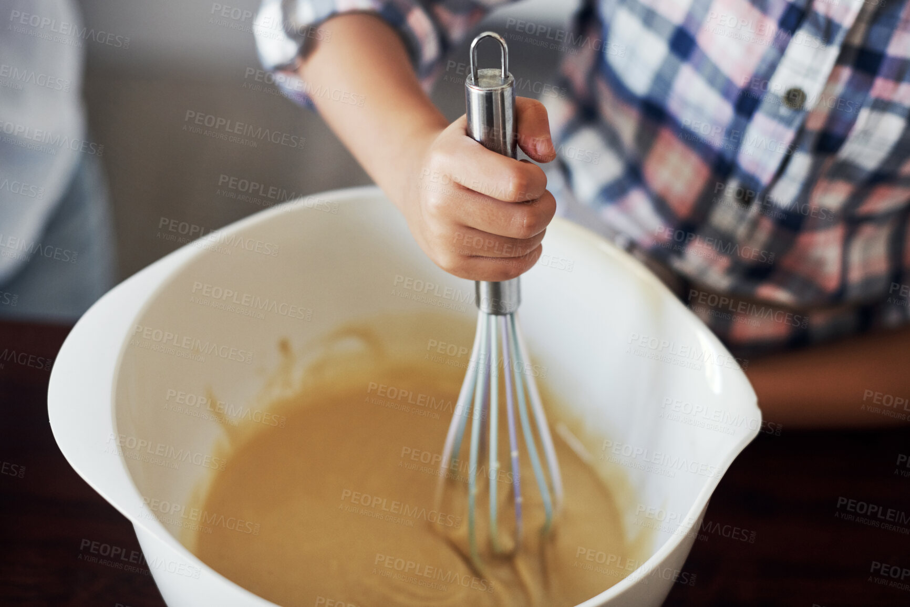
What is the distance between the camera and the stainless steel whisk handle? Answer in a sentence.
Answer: The distance from the camera to the stainless steel whisk handle is 52.5 centimeters.
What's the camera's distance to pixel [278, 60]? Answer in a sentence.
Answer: The distance from the camera to pixel [278, 60] is 74.2 centimeters.
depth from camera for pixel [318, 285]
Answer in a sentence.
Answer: Seen from the camera, pixel [318, 285] lies at a depth of 74.9 centimeters.
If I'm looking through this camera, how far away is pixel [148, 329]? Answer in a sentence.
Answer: In camera coordinates, pixel [148, 329] has a depth of 62.7 centimeters.
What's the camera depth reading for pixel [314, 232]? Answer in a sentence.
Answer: From the lens, pixel [314, 232] is about 71.9 centimeters away.
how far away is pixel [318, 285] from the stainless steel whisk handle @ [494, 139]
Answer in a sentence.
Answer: The vector from the stainless steel whisk handle @ [494, 139] to pixel [318, 285] has a length of 25.8 centimeters.
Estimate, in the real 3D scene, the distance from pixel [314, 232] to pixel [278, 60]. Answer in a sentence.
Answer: Between pixel [314, 232] and pixel [278, 60], the distance is 12.2 centimeters.
